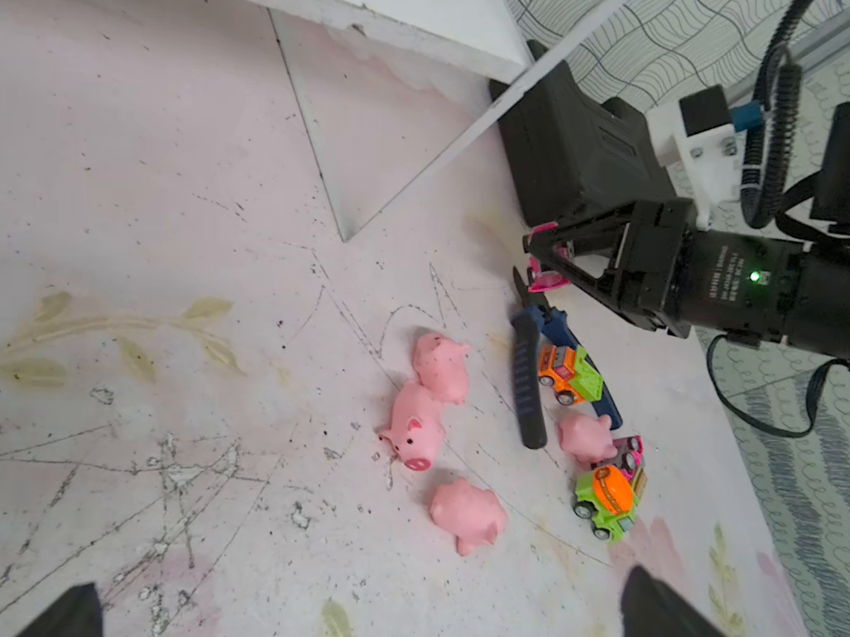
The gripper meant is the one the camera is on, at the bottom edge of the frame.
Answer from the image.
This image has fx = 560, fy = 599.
Relative to the gripper, the green car seen at (607,497) is on the right.
Measured along the approach axis, the fingertips are short of the orange car seen at (568,372) by 30.8 cm.
Measured from the camera, the green car seen at (607,497) is 40.0 cm away.
Measured sideways from the fingers, the position of the orange car seen at (568,372) is 16.0 cm right.
